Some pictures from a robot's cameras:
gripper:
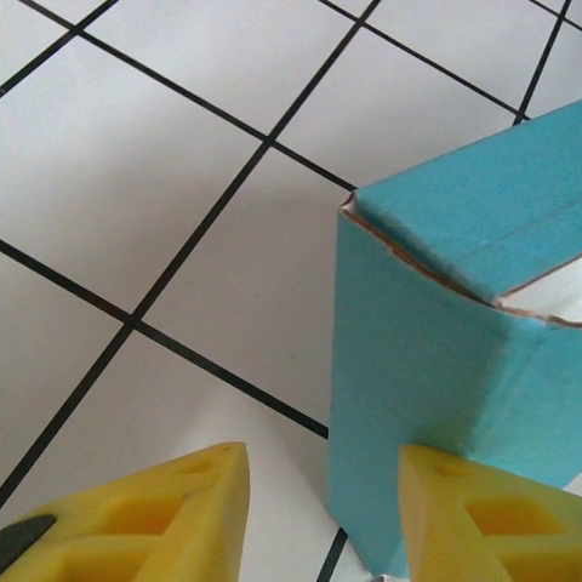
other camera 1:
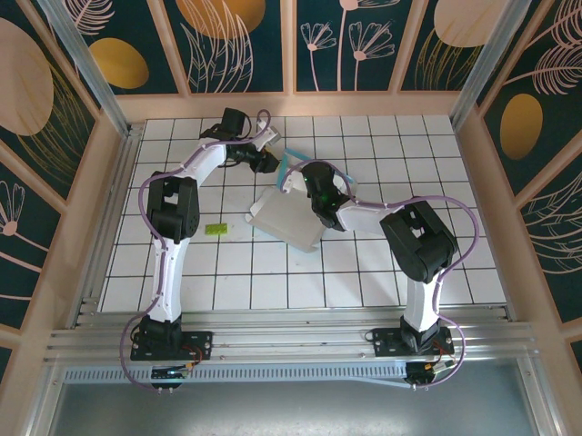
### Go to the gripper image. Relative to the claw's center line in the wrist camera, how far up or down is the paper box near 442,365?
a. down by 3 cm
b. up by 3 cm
b

